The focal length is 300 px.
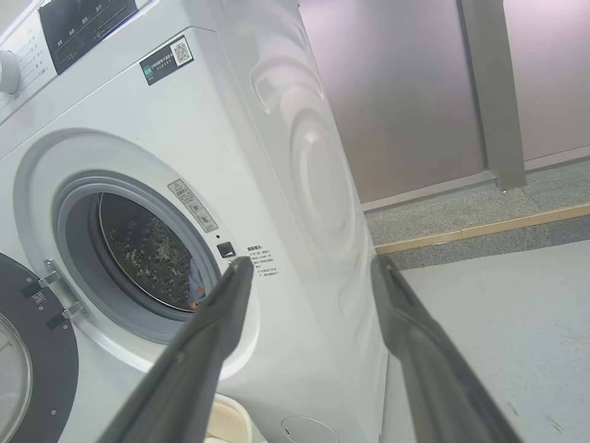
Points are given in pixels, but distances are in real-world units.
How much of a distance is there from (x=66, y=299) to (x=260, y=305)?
1.393 ft

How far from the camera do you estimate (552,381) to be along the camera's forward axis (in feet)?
1.766

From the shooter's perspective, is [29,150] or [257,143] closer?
[257,143]

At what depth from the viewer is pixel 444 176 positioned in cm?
112.9

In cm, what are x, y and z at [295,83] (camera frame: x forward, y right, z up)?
(51.1, 0.1, 23.4)

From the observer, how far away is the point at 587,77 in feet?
2.876

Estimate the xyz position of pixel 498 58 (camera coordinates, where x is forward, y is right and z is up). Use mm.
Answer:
(891, 633, 509)

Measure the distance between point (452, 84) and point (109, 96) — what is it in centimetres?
103.7

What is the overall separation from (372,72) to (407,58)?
12.5 cm

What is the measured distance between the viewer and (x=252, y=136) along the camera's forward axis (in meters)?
0.363

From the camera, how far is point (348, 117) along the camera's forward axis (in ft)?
3.715

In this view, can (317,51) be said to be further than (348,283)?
Yes

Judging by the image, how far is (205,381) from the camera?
0.071 metres

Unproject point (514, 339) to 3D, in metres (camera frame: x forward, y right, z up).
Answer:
(0.646, 0.491, -0.266)

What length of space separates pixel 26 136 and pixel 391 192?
1.086m

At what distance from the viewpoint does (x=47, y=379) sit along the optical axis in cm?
53.1

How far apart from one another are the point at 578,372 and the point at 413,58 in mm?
975

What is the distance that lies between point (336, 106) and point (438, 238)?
23.63 inches

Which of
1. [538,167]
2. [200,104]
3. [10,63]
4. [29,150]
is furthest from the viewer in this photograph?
[538,167]

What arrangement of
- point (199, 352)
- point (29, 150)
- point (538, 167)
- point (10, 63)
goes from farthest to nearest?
point (538, 167) → point (29, 150) → point (10, 63) → point (199, 352)

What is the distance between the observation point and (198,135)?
1.139 ft

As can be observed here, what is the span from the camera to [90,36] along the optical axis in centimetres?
35.7

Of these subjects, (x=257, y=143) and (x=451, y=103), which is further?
(x=451, y=103)
